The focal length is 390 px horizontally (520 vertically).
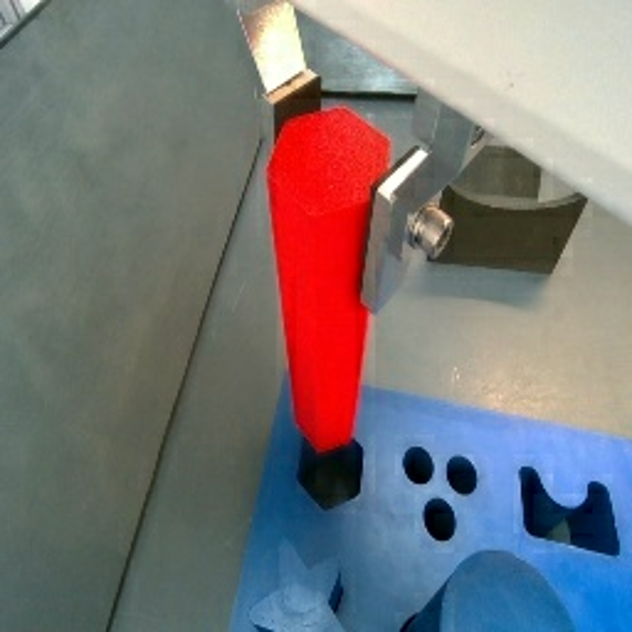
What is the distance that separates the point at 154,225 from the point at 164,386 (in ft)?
0.361

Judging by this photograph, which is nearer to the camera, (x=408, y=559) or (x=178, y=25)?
(x=408, y=559)

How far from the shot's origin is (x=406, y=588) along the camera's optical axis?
0.690 feet

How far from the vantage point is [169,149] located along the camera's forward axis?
0.379m

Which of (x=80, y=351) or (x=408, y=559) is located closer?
(x=408, y=559)

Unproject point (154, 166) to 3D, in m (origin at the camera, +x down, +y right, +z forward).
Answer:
(-0.107, -0.145, 0.361)

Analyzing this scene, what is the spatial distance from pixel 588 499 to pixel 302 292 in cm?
23.1

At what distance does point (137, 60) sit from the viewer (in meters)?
0.376

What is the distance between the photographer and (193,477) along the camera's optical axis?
0.973 ft

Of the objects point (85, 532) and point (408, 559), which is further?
point (85, 532)

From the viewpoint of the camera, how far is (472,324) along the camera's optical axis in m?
0.352

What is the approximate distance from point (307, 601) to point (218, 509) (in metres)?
0.137

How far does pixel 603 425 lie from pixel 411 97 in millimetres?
380

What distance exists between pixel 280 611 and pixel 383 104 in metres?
0.494

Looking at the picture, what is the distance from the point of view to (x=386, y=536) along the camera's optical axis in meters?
0.223

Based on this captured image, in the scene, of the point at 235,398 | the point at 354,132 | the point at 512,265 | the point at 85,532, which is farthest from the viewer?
the point at 512,265

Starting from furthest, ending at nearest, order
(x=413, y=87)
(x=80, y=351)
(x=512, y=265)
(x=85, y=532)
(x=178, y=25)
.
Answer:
(x=413, y=87)
(x=178, y=25)
(x=512, y=265)
(x=80, y=351)
(x=85, y=532)

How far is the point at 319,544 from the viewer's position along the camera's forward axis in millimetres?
223

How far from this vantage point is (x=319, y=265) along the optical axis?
0.398 feet

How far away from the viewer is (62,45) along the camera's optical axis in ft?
1.062

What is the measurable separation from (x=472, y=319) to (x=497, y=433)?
0.122m

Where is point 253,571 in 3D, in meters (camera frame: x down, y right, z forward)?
(0.108, -0.031, 0.218)

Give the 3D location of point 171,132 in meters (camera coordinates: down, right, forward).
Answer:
(-0.141, -0.138, 0.386)
